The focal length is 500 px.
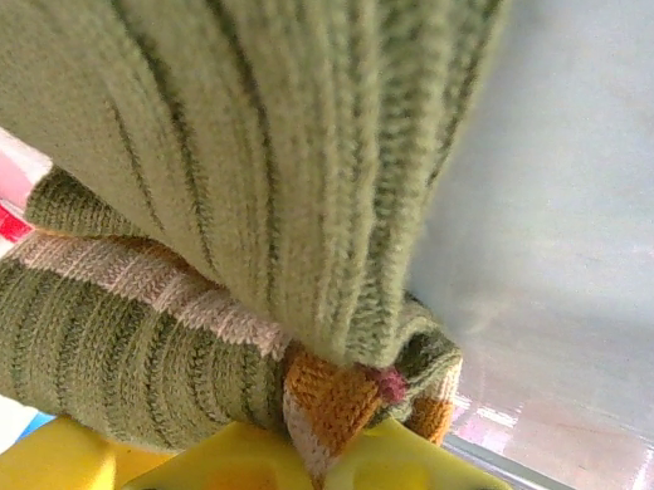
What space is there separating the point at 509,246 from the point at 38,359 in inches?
3.23

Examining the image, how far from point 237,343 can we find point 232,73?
4.2cm

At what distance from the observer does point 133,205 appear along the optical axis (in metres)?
0.07

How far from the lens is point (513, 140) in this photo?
0.158 feet

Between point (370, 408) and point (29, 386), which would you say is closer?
point (370, 408)

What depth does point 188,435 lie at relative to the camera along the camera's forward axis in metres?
0.08

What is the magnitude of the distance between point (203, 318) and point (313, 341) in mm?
22

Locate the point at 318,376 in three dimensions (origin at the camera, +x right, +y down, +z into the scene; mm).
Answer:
(-1, 19, 69)

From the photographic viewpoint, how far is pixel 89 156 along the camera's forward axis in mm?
65

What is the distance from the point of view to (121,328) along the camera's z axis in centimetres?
8.4

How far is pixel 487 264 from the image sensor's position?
0.07 m

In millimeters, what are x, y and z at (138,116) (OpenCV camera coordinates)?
(-21, -14, 55)

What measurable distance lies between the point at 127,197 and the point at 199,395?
0.03 m

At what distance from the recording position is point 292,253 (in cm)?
6.1

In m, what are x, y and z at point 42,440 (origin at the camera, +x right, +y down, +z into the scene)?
(-0.057, 0.039, 0.095)

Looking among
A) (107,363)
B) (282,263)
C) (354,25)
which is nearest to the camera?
(354,25)

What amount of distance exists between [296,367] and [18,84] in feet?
0.17

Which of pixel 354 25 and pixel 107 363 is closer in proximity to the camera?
pixel 354 25

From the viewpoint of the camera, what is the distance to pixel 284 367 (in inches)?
2.85

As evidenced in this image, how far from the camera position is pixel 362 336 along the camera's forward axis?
0.214ft

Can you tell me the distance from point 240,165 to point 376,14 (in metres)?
0.02

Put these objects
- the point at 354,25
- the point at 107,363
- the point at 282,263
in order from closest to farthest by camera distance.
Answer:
the point at 354,25
the point at 282,263
the point at 107,363

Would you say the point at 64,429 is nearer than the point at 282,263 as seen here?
No
